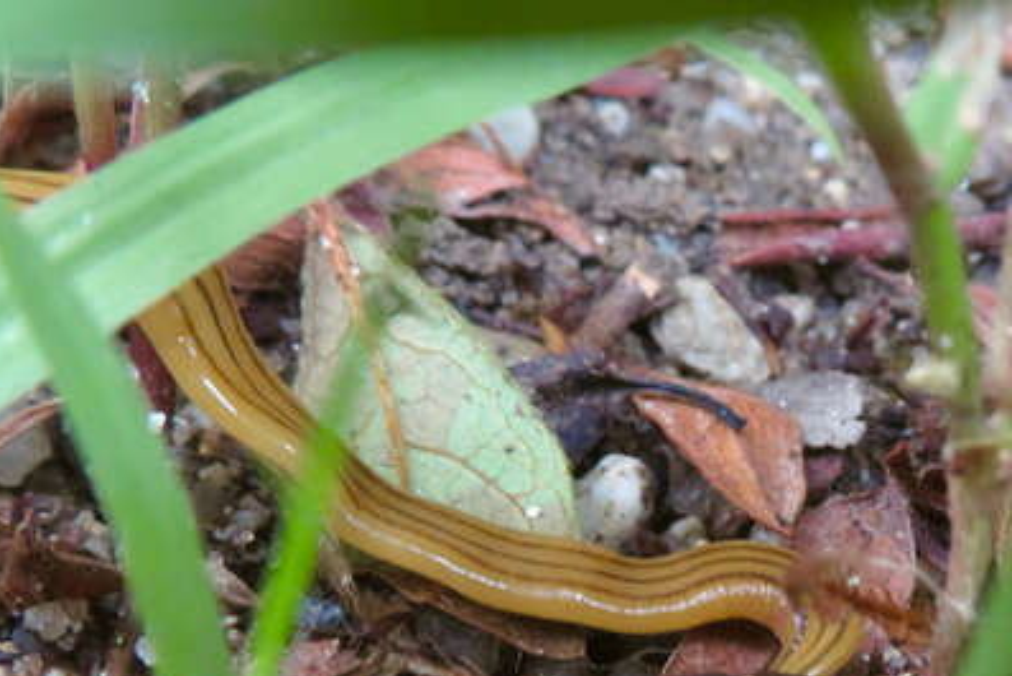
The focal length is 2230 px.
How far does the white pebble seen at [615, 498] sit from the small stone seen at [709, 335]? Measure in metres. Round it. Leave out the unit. 0.03
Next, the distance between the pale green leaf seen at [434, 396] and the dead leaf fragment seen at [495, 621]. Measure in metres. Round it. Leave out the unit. 0.02
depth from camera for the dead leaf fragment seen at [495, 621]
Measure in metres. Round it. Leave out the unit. 0.20
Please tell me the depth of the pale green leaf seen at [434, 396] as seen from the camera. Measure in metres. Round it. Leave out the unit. 0.21
